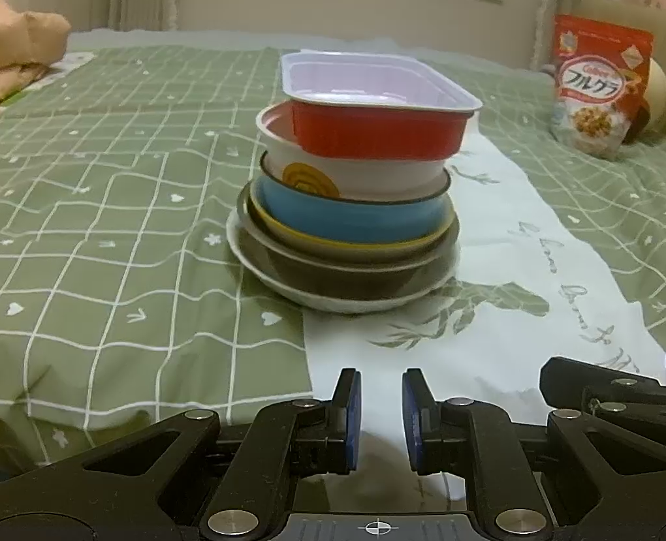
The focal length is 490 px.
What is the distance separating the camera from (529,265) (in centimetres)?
42.1

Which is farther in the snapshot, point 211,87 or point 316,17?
point 316,17

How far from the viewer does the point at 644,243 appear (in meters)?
0.442

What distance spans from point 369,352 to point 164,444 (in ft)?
0.768

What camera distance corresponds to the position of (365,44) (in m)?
1.331

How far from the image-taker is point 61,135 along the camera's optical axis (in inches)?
23.06

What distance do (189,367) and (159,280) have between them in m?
0.092

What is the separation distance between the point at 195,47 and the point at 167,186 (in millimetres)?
846

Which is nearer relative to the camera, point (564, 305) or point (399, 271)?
point (399, 271)

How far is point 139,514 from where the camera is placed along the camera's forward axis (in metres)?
0.061

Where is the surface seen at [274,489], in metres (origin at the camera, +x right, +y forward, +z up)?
(-0.010, 0.070, -0.034)

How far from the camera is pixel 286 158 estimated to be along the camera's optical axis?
1.001 ft

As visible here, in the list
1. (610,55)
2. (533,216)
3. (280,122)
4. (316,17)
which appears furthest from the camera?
(316,17)

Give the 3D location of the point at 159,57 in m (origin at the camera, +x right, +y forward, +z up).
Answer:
(-0.408, 1.002, 0.486)

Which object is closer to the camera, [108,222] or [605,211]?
[108,222]

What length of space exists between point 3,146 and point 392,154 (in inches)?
22.19

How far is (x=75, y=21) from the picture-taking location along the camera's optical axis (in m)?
1.780

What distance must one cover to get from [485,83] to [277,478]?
45.49 inches

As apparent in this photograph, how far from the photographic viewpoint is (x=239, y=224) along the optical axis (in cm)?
37.0

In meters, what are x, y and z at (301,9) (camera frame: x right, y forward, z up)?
(-0.172, 2.130, 1.259)

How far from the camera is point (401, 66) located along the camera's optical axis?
1.233 feet

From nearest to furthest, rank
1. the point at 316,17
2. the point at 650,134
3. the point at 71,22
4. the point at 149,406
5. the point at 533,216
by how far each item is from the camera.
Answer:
the point at 149,406
the point at 533,216
the point at 650,134
the point at 71,22
the point at 316,17

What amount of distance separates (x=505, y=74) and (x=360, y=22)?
1208 millimetres
